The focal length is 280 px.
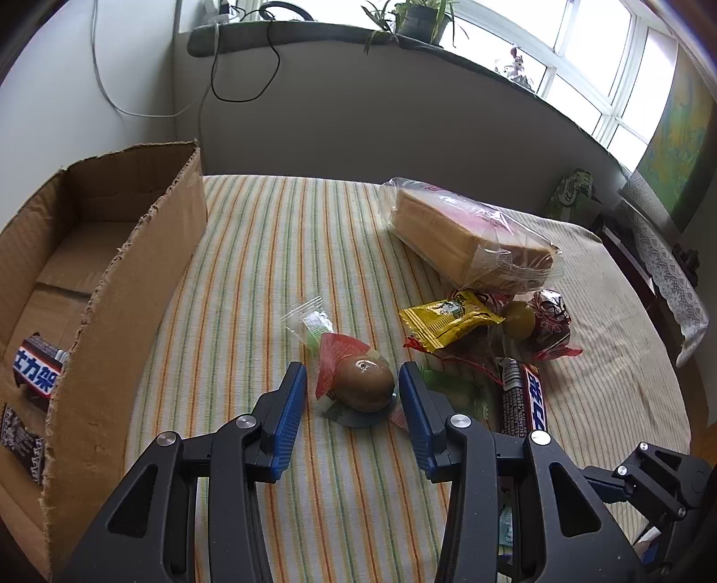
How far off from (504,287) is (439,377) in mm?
63

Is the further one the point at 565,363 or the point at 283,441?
the point at 565,363

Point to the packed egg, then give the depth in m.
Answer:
[365,389], 0.111 m

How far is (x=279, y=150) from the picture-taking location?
0.55m

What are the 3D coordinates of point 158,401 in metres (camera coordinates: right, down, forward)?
(-0.094, 0.050, 0.102)

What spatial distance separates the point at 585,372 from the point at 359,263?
0.20 meters

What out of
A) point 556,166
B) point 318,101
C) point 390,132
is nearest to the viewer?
point 318,101

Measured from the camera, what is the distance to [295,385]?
0.10m

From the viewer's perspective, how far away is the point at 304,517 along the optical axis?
0.09m

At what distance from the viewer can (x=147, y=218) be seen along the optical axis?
87 mm

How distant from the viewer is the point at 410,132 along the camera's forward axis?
1.806 ft

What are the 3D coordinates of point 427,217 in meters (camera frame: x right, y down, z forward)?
(0.046, -0.050, 0.161)

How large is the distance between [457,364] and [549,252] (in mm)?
95

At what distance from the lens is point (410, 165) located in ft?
2.03

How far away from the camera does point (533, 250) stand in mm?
138

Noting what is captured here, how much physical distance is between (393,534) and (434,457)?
0.06m

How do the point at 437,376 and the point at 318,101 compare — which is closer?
the point at 437,376

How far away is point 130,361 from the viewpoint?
90 millimetres
